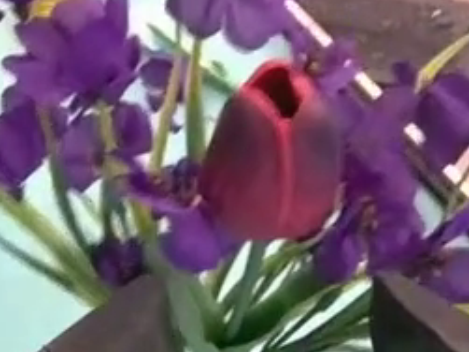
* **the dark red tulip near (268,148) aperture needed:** 32 millimetres
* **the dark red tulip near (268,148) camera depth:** 132 millimetres
